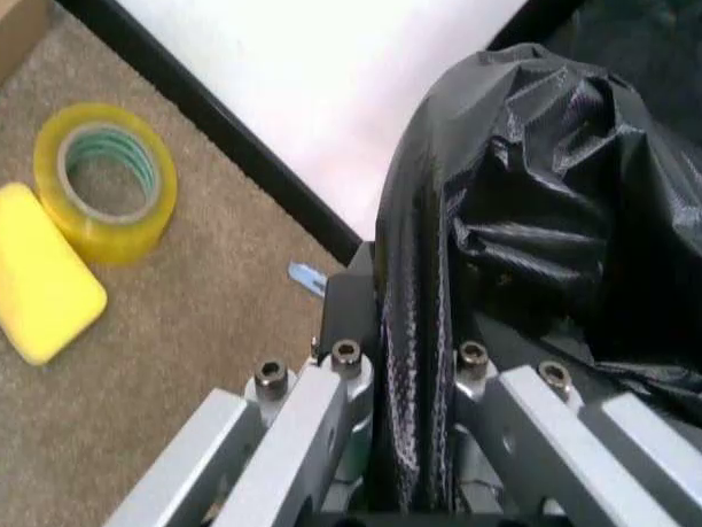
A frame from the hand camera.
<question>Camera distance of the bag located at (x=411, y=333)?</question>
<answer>around 3.6 in</answer>
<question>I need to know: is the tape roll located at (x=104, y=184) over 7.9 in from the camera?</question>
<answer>yes</answer>
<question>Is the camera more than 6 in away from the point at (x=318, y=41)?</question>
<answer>yes</answer>
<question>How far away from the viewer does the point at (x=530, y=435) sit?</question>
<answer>around 2.6 in</answer>
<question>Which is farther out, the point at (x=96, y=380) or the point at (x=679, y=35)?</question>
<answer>the point at (x=96, y=380)</answer>
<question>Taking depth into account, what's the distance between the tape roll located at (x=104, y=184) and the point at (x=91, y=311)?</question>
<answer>around 4.5 in</answer>
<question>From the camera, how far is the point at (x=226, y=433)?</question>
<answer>around 2.8 in</answer>
